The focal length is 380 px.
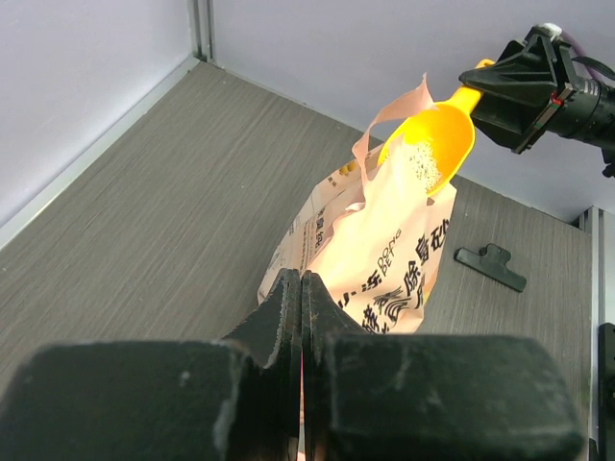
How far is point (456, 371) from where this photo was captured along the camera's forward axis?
33 mm

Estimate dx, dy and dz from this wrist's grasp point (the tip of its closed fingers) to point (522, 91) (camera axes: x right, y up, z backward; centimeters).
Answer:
(19.8, 14.6, -19.0)

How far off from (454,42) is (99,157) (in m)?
0.51

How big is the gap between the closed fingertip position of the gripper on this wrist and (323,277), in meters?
0.05

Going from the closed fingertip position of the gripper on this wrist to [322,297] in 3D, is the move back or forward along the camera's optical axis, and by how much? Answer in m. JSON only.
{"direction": "back", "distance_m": 0.039}

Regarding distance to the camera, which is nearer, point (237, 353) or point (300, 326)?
point (237, 353)

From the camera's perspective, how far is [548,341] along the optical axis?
48.5 centimetres

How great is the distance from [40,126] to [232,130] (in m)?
0.24

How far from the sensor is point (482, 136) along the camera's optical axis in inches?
23.10

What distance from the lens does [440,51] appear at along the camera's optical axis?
52.4 centimetres

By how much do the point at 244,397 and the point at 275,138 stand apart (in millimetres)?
573

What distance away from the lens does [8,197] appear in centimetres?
45.5

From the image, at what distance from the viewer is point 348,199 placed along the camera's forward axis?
0.23 m

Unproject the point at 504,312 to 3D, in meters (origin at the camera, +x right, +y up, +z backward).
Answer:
(0.260, -0.106, -0.496)

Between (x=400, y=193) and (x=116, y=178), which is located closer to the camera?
(x=400, y=193)

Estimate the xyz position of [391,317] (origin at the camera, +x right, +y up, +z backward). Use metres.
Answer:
(0.059, -0.060, -0.269)

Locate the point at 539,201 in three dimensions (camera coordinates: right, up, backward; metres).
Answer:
(0.400, 0.054, -0.648)

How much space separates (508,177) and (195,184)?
19.91 inches

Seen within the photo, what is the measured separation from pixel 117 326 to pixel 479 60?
0.57m

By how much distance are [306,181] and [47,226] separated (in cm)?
33.6

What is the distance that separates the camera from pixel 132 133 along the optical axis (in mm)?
546

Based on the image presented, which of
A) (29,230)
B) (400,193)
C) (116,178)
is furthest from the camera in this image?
(116,178)

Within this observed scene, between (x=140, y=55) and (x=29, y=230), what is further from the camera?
(x=140, y=55)

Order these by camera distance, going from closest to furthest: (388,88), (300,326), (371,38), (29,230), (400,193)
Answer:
(300,326), (400,193), (29,230), (371,38), (388,88)

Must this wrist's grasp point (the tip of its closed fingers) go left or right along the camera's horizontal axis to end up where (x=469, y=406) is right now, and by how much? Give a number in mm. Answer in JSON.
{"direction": "right", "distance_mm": 17}

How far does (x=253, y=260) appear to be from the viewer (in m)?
0.48

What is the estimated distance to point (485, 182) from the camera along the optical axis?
0.65 meters
